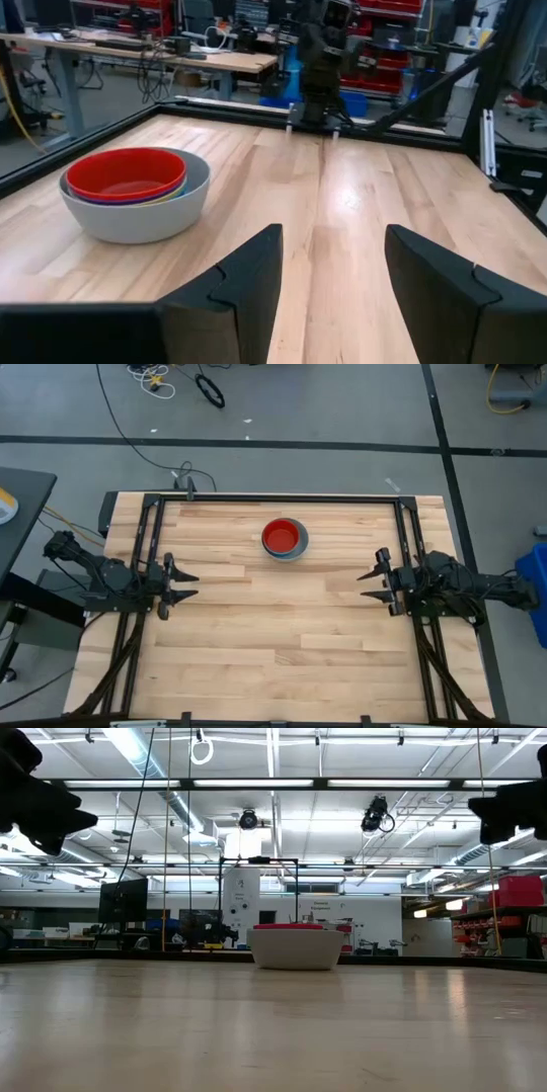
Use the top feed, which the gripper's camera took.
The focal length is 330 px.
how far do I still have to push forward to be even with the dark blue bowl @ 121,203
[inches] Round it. Close to 8 in.
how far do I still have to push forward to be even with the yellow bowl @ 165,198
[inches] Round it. Close to 9 in.
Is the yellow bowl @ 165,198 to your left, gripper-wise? Yes.
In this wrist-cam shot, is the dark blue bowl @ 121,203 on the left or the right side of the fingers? For the dark blue bowl @ 121,203, it's left.
